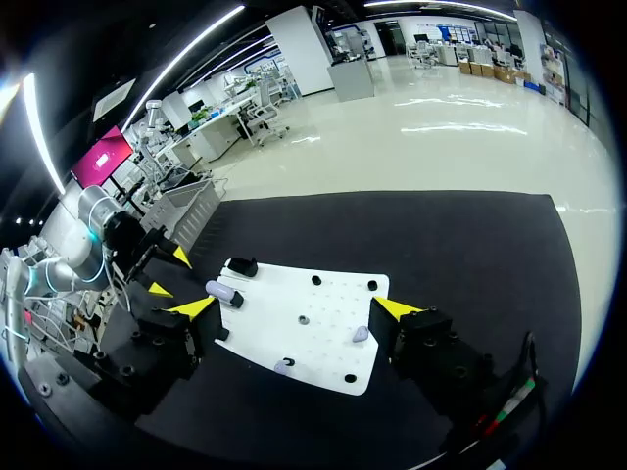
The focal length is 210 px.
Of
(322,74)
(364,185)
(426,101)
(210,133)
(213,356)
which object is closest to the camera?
(213,356)

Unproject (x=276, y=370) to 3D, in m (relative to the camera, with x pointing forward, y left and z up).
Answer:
(0.219, 0.032, -0.182)

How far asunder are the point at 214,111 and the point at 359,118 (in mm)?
3185

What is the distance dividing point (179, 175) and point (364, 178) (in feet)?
6.928

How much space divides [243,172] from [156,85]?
341.7cm

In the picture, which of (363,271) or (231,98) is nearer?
(363,271)

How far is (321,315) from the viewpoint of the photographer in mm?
254

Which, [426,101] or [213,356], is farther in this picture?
[426,101]

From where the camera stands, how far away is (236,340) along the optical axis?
0.882 feet

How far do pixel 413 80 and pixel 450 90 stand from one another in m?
1.041

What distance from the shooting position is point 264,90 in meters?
2.646

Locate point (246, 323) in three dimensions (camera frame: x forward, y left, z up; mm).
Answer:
(284, 84, -145)

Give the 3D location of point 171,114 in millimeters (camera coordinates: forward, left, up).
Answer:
(4778, 4017, 3554)

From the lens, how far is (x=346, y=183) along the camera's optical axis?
168.3 cm

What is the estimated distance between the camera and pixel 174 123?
16.190 feet

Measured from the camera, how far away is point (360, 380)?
7.06 inches

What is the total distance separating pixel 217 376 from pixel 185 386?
0.081 metres

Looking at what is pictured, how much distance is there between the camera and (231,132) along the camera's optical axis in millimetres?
3762

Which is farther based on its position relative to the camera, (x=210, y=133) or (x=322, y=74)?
(x=322, y=74)

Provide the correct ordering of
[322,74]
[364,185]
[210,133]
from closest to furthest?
[364,185] → [210,133] → [322,74]

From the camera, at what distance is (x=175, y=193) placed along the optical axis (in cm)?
66.5

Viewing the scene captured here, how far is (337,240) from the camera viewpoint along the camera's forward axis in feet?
1.091

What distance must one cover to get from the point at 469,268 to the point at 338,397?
0.233 m
